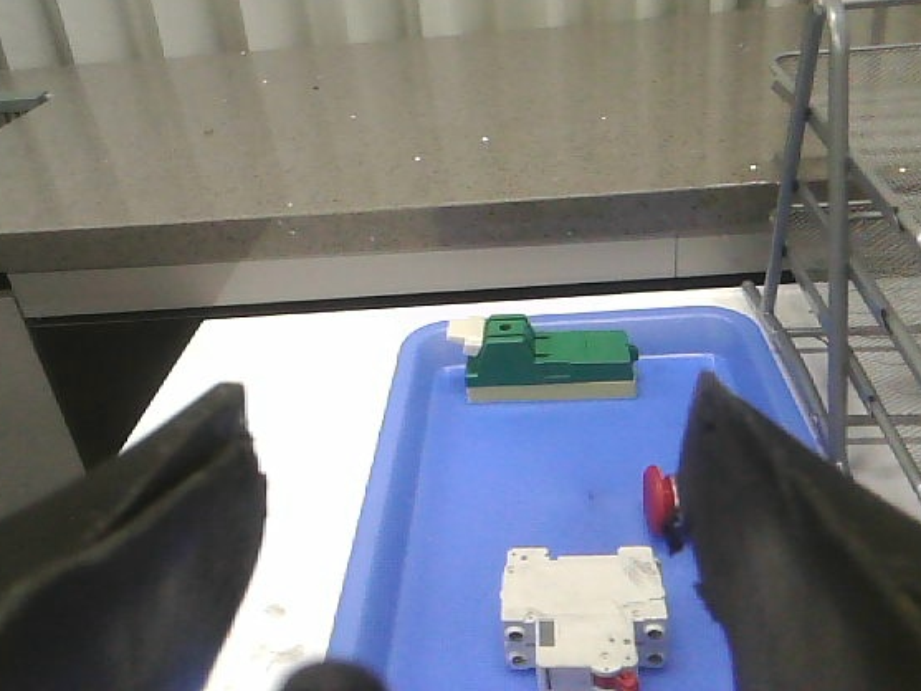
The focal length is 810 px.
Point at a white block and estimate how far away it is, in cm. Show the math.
Location: (586, 610)
Edges: (502, 619), (669, 617)
Size in the image = sqrt((669 - 502)**2 + (619 - 617)**2) = 167 px
Actual size ~ 7.6 cm
Distance from the camera = focal length * actual size / size in the image = 810 * 7.6 / 167 = 36.9 cm
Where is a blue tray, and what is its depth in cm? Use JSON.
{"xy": [430, 526], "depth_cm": 48.0}
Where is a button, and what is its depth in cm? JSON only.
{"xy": [660, 501], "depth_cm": 44.2}
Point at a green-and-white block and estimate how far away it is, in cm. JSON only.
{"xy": [548, 362], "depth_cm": 56.0}
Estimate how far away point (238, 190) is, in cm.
74.0
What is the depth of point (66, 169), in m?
0.837
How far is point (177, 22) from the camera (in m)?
1.247
